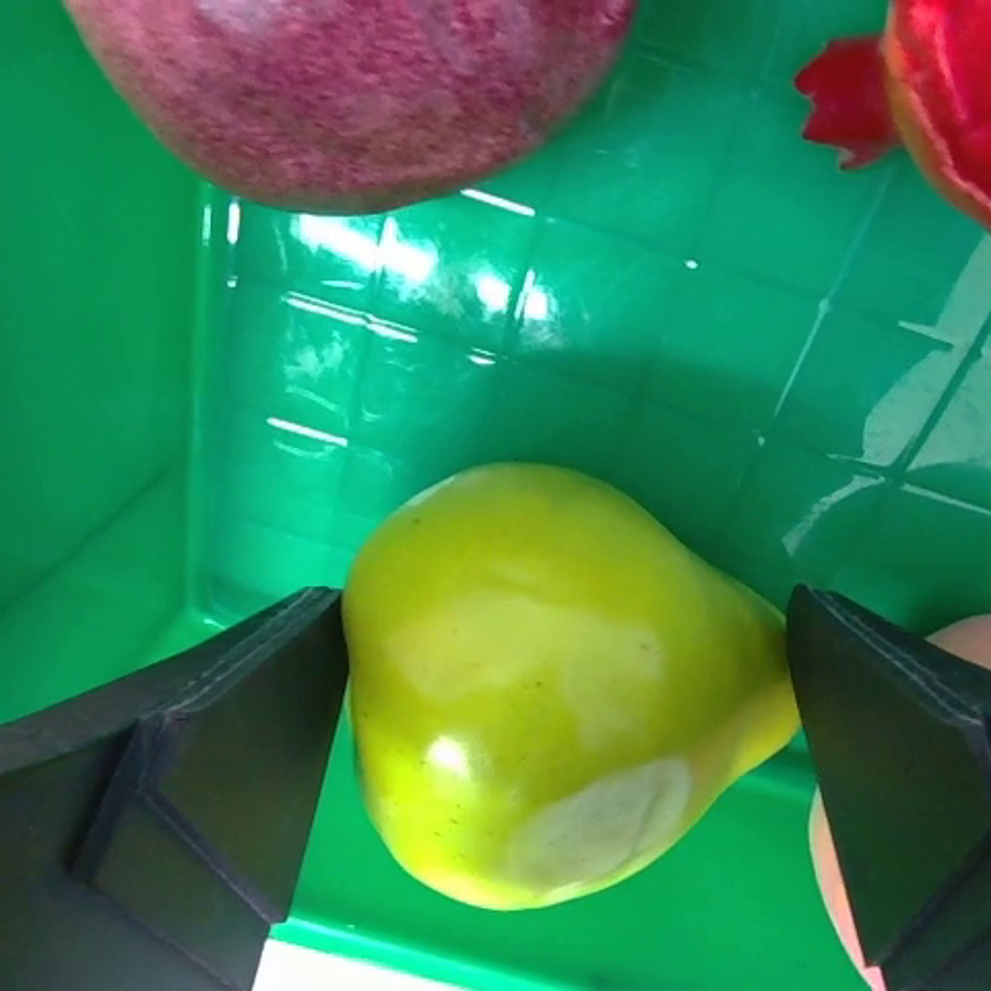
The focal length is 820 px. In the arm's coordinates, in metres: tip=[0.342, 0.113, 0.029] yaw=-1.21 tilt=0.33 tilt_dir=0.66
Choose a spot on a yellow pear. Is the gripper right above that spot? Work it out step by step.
Yellow pear: pixel (566, 682)
Going straight down, the gripper lands at: (553, 594)
Gap right in the image ≈ 0.006 m
Gap up in the image ≈ 0.013 m (measured in the arm's xy plane; from this camera angle, the point appears below the landing spot)
Image right, in the arm's axes = (cos(yaw), sin(yaw)) = (cos(-1.21), sin(-1.21)) = (0.353, -0.936)
Image up, in the arm's axes = (-sin(yaw), cos(yaw)) = (0.936, 0.353)
Move = gap right × image right + gap up × image up = 0.006 × (0.353, -0.936) + 0.013 × (0.936, 0.353) = (0.014, -0.001) m
Goal = tip + move = (0.342, 0.113) + (0.014, -0.001) = (0.356, 0.112) m
Distance to move = √(0.014² + (-0.001)²) = 0.014 m
Lined up (within 0.02 m)? 0.014 < 0.02, so yes
